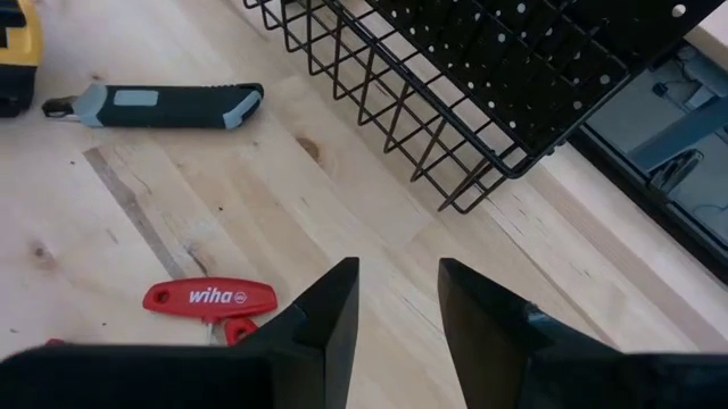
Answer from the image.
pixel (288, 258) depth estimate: 25.7 cm
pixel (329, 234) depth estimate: 27.1 cm
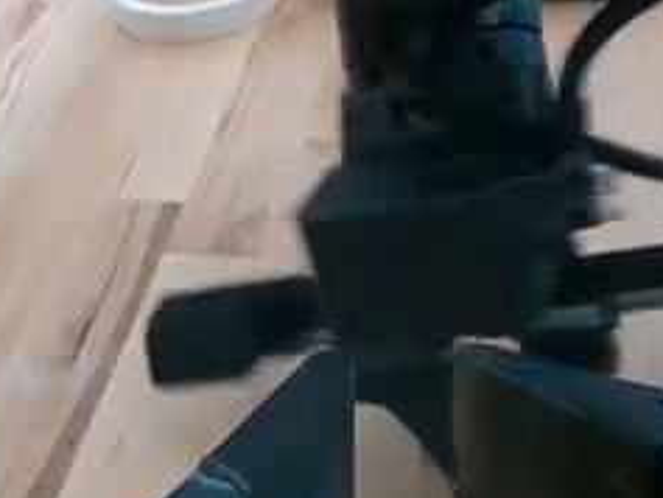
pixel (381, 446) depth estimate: 30.7 cm
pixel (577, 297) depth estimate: 24.7 cm
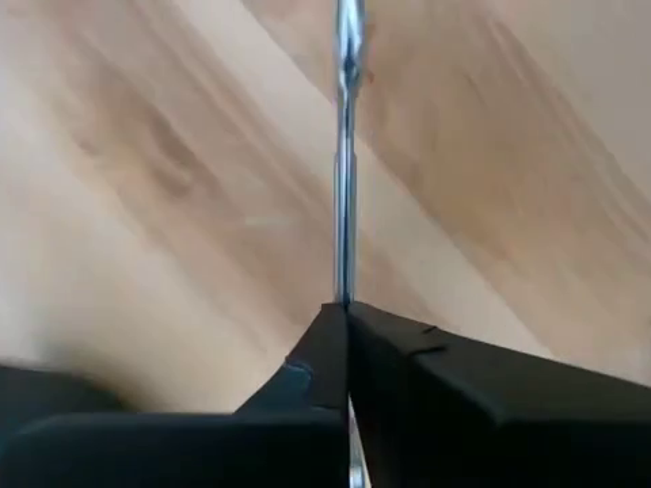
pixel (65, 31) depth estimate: 14.7 cm
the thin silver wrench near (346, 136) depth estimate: 13.0 cm
